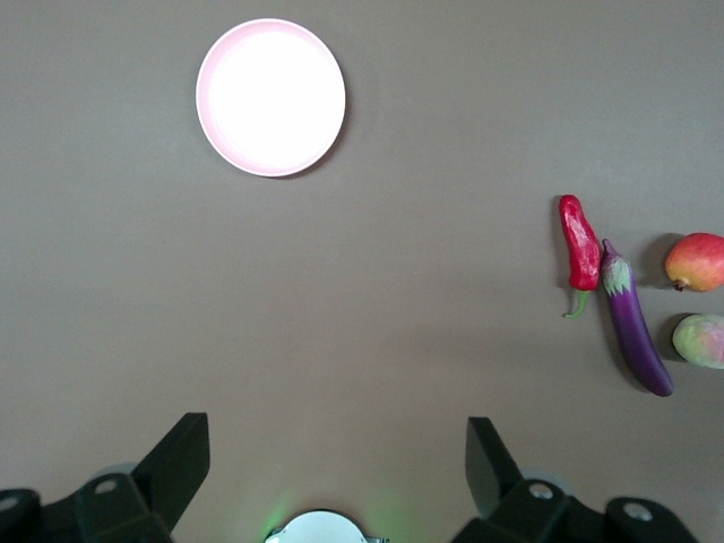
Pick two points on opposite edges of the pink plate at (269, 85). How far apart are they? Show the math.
Real size ≈ 19.7 cm
Opposite edges: (196, 97), (344, 97)
Size in the image = 344 - 196 = 148 px
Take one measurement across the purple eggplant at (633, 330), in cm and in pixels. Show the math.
Real size ≈ 23.6 cm
Opposite edges: (603, 244), (657, 395)
Size in the image = √((657 - 603)² + (395 - 244)²) = 160 px
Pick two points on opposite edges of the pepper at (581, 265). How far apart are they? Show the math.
Real size ≈ 16.1 cm
Opposite edges: (578, 200), (584, 309)
Size in the image = √((584 - 578)² + (309 - 200)²) = 109 px
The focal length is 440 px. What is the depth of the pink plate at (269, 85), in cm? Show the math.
Distance from the camera = focal length · real size / size in the image = 440 · 19.7 / 148 = 58.6 cm
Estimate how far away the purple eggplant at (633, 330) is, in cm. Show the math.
Distance from the camera = focal length · real size / size in the image = 440 · 23.6 / 160 = 64.9 cm
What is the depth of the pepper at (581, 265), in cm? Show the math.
Distance from the camera = focal length · real size / size in the image = 440 · 16.1 / 109 = 65.0 cm
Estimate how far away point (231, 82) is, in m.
0.587
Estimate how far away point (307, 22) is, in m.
0.580
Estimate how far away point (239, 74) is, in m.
0.586
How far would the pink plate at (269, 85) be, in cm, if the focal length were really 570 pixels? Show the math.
Distance from the camera = focal length · real size / size in the image = 570 · 19.7 / 148 = 75.9 cm
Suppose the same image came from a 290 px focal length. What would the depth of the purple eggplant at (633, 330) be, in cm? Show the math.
Distance from the camera = focal length · real size / size in the image = 290 · 23.6 / 160 = 42.8 cm
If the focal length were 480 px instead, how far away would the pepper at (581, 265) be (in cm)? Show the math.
Distance from the camera = focal length · real size / size in the image = 480 · 16.1 / 109 = 70.9 cm
